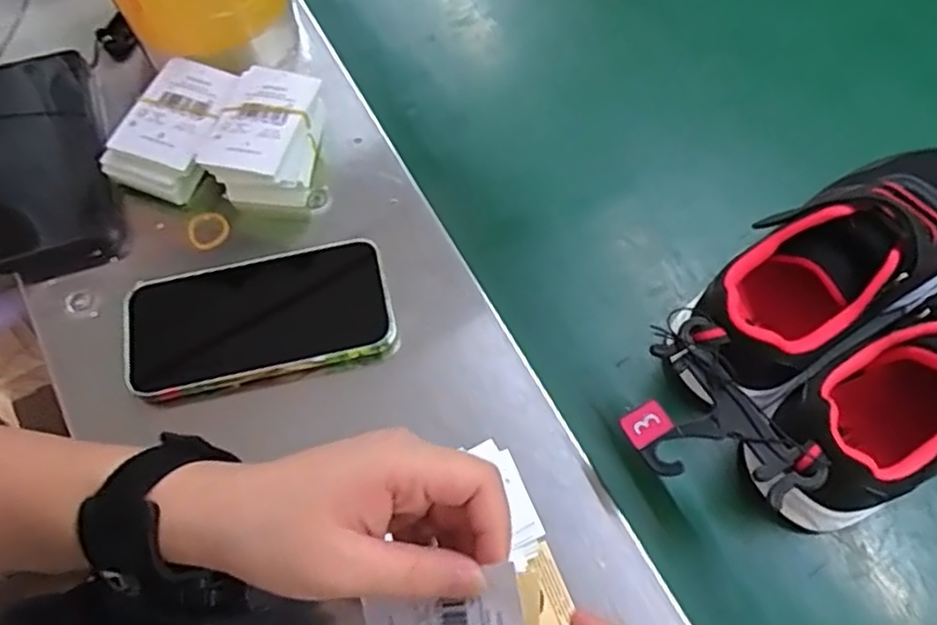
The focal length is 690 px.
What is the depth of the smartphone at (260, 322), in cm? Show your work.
Opposite edges: (124, 349), (388, 296)
Actual size across the line of sight: about 15.9 cm
Size in pixels = sqrt((388 - 124)^2 + (349 - 296)^2) = 269 px
Distance from the camera = focal length * actual size / size in pixels = 690 * 15.9 / 269 = 40.8 cm
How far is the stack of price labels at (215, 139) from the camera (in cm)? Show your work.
Opposite edges: (108, 139), (322, 139)
Actual size across the line of sight: about 14.0 cm
Size in pixels = 322 - 108 = 214 px
Distance from the camera = focal length * actual size / size in pixels = 690 * 14.0 / 214 = 45.1 cm
